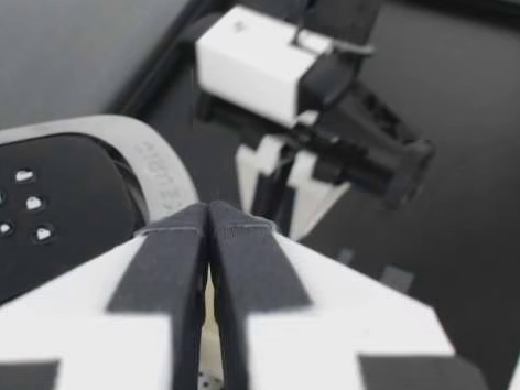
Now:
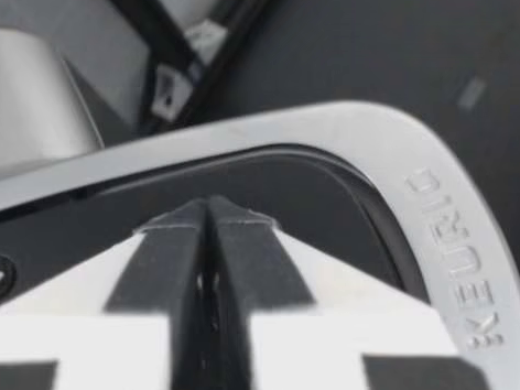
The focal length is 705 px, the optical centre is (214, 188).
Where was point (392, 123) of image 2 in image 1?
[130, 123]
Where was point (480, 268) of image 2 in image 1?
[175, 183]
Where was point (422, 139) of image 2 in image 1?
[146, 130]
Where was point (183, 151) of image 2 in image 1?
[11, 137]
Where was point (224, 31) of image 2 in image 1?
hidden
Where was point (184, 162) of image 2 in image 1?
[11, 141]
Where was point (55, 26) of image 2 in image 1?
out of view
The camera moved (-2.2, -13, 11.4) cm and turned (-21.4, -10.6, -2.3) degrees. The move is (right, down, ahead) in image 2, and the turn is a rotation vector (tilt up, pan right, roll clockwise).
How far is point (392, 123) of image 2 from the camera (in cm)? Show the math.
Match in image 1: (130, 123)
Lens distortion: small
Without the rotation = (130, 123) rotated by (21.4, 10.6, 2.3) degrees = (269, -167)
Parallax in y = -167 - 123 = -290 px
Pixels from centre = -167 - 188 = -355 px
Depth = (focal length · move down - pixels from centre · move ahead) / parallax = (705 · (-13) - (-355) · 11.4) / (-290) = (-9165 - (-4047)) / (-290) = -5118 / (-290) = 17.6 cm
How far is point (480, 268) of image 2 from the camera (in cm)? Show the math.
Match in image 1: (175, 183)
Lens distortion: small
Without the rotation = (175, 183) rotated by (21.4, 10.6, 2.3) degrees = (316, -95)
Parallax in y = -95 - 268 = -363 px
Pixels from centre = -95 - 188 = -283 px
Depth = (focal length · move down - pixels from centre · move ahead) / parallax = (705 · (-13) - (-283) · 11.4) / (-363) = (-9165 - (-3226.2)) / (-363) = -5938.8 / (-363) = 16.4 cm
